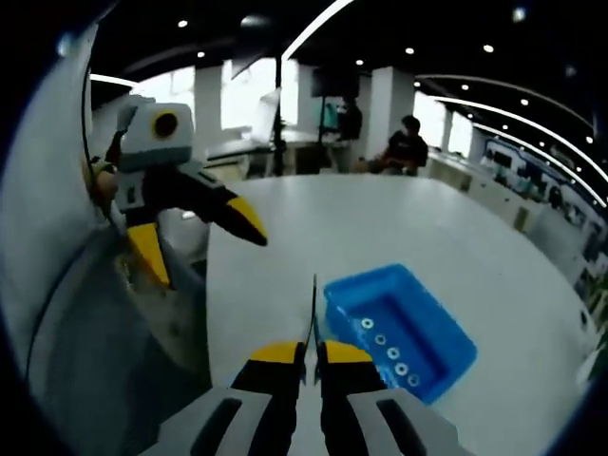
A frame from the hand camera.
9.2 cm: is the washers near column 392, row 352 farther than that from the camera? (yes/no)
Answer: Yes.
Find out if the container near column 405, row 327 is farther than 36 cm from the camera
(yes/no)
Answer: No.
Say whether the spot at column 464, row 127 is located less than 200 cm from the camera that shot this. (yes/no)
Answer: No.
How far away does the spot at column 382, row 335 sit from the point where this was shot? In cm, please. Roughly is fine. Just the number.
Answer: 22
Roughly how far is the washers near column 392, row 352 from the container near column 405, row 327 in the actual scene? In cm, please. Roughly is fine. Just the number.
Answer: 4
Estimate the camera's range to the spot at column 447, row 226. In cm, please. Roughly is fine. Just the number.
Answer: 49
